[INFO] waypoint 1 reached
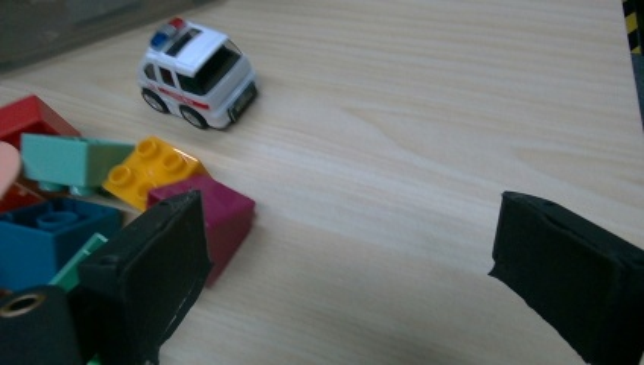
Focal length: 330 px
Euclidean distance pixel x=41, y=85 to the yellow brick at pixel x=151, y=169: 0.129 m.
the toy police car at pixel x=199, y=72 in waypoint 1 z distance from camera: 0.156 m.
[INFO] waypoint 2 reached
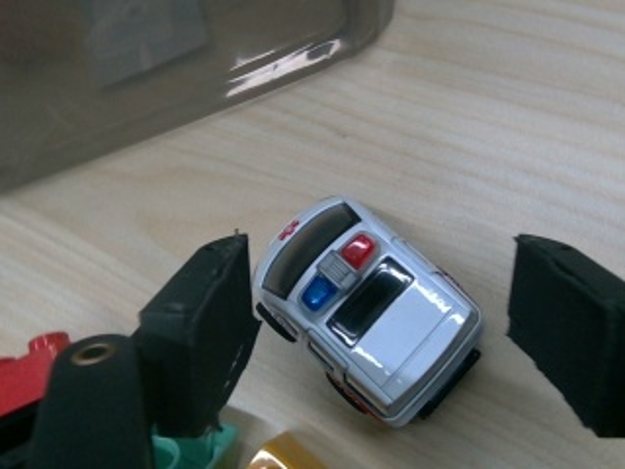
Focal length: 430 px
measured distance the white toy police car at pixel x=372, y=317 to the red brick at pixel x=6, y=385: 0.094 m.
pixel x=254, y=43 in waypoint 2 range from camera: 0.167 m.
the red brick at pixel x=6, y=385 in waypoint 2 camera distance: 0.113 m.
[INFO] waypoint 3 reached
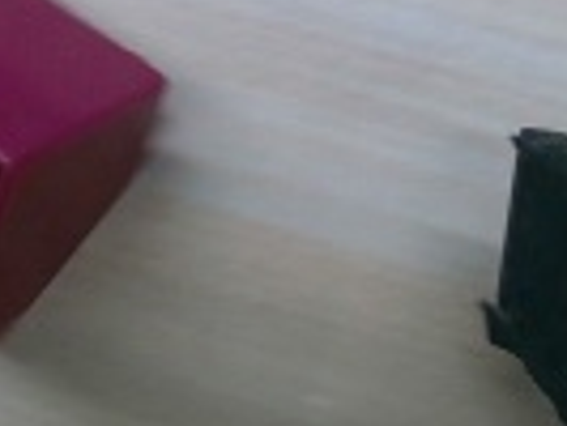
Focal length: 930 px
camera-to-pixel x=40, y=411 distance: 0.113 m.
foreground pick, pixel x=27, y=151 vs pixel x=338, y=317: Pixel x=27, y=151.
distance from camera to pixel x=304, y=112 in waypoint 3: 0.123 m.
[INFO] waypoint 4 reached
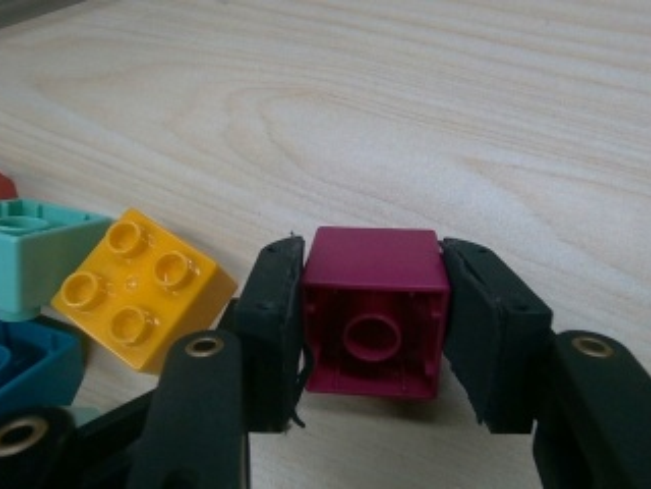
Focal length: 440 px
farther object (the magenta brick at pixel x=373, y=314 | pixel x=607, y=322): Pixel x=607, y=322.
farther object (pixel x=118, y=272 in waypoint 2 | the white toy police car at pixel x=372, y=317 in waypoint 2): Pixel x=118, y=272 in waypoint 2.
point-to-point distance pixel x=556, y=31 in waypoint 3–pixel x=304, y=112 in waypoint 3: 0.034 m.
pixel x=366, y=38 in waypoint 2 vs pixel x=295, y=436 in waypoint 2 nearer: Pixel x=295, y=436 in waypoint 2.
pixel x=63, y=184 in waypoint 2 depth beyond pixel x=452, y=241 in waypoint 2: 0.036 m.
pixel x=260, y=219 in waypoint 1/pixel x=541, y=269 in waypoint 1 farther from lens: Pixel x=260, y=219 in waypoint 1.
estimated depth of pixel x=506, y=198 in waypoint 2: 0.131 m.
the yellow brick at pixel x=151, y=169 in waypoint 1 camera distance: 0.146 m.
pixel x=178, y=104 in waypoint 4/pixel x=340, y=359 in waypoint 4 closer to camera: Pixel x=340, y=359 in waypoint 4.
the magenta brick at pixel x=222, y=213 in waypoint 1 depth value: 0.126 m.
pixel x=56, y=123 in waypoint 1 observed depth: 0.162 m.
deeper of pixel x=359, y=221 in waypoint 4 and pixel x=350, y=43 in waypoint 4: Pixel x=350, y=43 in waypoint 4.
